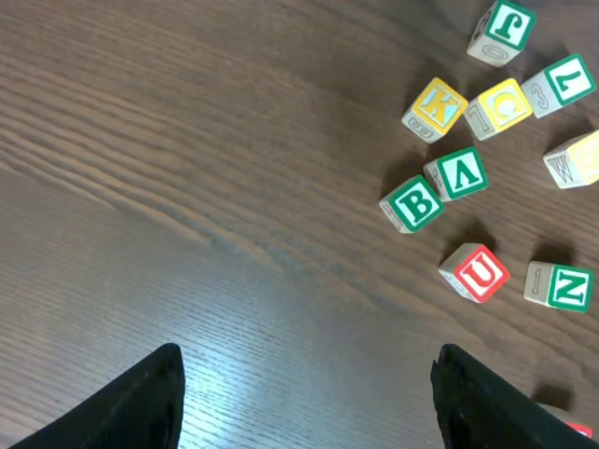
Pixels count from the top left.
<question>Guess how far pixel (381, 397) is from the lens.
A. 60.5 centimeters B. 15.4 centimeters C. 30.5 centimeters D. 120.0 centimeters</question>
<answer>C. 30.5 centimeters</answer>
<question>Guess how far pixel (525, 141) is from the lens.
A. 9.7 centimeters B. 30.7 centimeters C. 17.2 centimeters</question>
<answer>B. 30.7 centimeters</answer>
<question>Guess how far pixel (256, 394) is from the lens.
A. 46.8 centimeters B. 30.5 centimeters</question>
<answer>B. 30.5 centimeters</answer>
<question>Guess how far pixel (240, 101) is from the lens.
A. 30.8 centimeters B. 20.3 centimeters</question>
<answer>A. 30.8 centimeters</answer>
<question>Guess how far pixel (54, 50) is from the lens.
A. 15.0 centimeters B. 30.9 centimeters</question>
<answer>B. 30.9 centimeters</answer>
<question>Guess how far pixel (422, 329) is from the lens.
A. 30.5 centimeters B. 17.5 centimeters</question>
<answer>A. 30.5 centimeters</answer>
